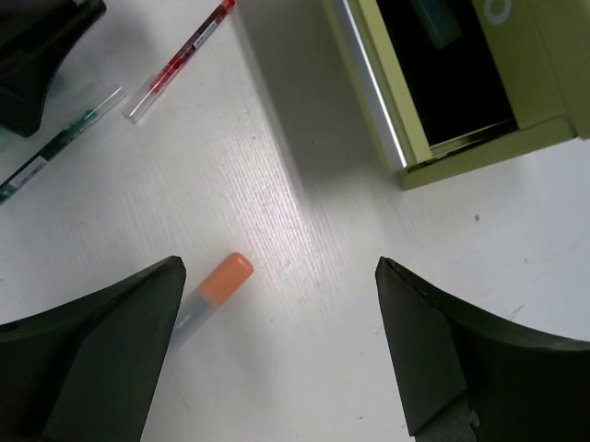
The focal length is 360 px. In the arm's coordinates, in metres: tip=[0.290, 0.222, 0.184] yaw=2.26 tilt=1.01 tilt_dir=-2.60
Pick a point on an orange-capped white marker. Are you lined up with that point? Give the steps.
Orange-capped white marker: pixel (236, 269)
Going straight down, the gripper lands at: (244, 265)
Gap right in the image ≈ -0.006 m
Gap up in the image ≈ -0.003 m
Image right, in the arm's axes = (cos(yaw), sin(yaw)) = (cos(2.26), sin(2.26)) = (-0.636, 0.772)
Image up, in the arm's axes = (-sin(yaw), cos(yaw)) = (-0.772, -0.636)
Move = gap right × image right + gap up × image up = -0.006 × (-0.636, 0.772) + (-0.003) × (-0.772, -0.636) = (0.006, -0.003) m
Goal = tip + move = (0.290, 0.222) + (0.006, -0.003) = (0.296, 0.219) m
Length of the move = √(0.006² + (-0.003)²) = 0.007 m
Lined up (within 0.02 m)? 0.007 < 0.02, so yes
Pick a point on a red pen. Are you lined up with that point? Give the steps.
Red pen: pixel (150, 91)
Going straight down, the gripper lands at: (244, 265)
Gap right in the image ≈ -0.082 m
Gap up in the image ≈ 0.146 m
Image right, in the arm's axes = (cos(yaw), sin(yaw)) = (cos(2.26), sin(2.26)) = (-0.636, 0.772)
Image up, in the arm's axes = (-sin(yaw), cos(yaw)) = (-0.772, -0.636)
Move = gap right × image right + gap up × image up = -0.082 × (-0.636, 0.772) + 0.146 × (-0.772, -0.636) = (-0.061, -0.156) m
Goal = tip + move = (0.290, 0.222) + (-0.061, -0.156) = (0.229, 0.066) m
Length of the move = √((-0.061)² + (-0.156)²) = 0.168 m
Lined up (within 0.02 m)? 0.168 ≥ 0.02, so no
